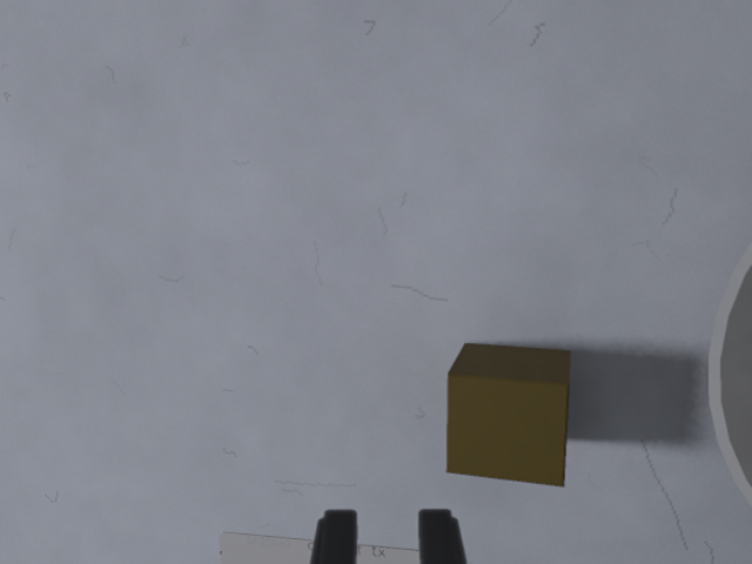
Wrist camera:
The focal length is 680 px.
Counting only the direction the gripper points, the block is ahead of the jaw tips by 0.06 m.
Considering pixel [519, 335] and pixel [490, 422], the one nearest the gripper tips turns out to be pixel [490, 422].
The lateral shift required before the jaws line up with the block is 0.04 m to the right.
